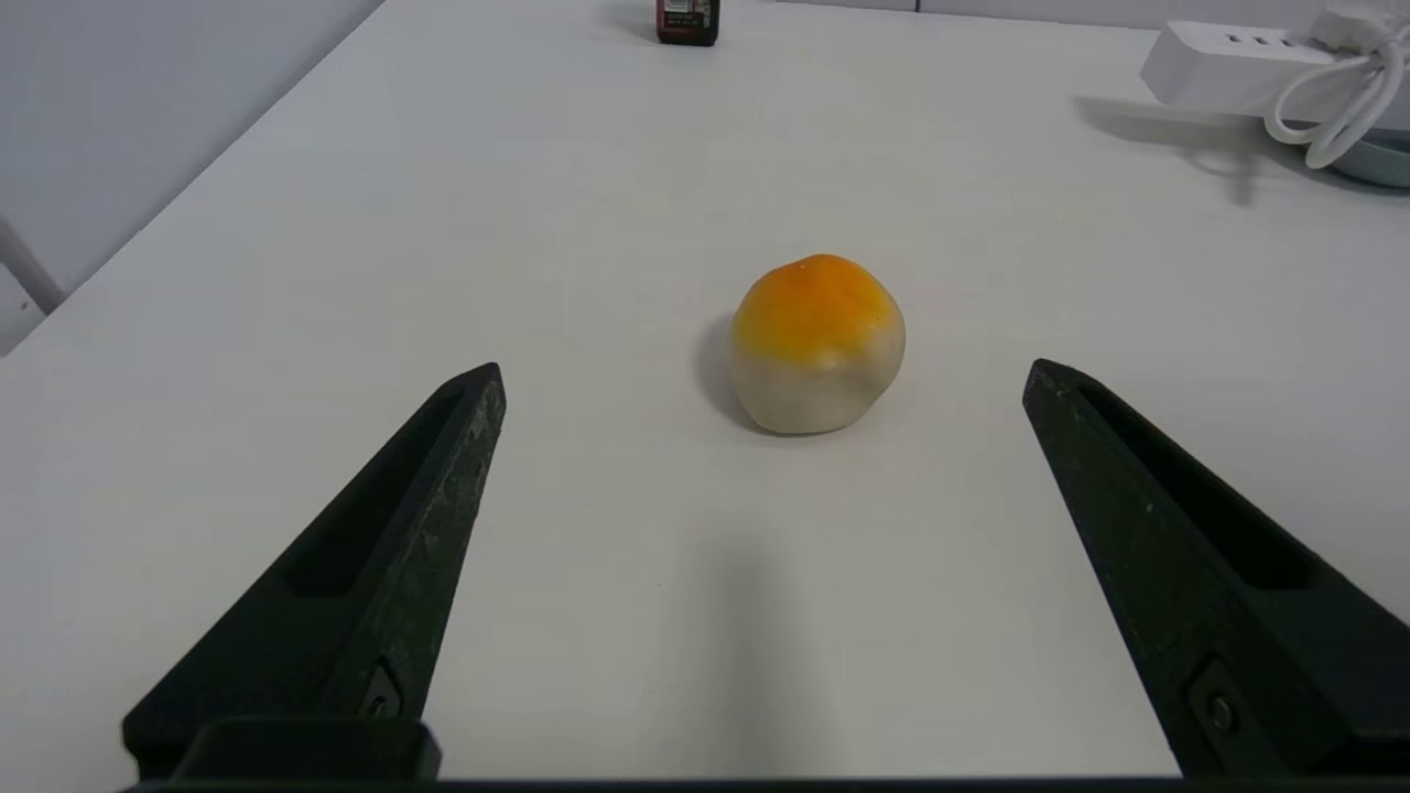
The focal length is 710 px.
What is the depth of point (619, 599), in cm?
19.0
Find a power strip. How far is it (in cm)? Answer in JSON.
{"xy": [1216, 69], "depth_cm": 36.4}
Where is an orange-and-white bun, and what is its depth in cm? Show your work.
Position in the image: (820, 328)
Endpoints: (818, 254), (818, 431)
Size in pixels = 431 − 254 = 177 px
Physical size ≈ 5.8 cm
Depth = focal length × physical size / size in pixels = 710 × 5.8 / 177 = 23.3 cm
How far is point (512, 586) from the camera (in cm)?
19.2
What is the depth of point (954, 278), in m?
0.303
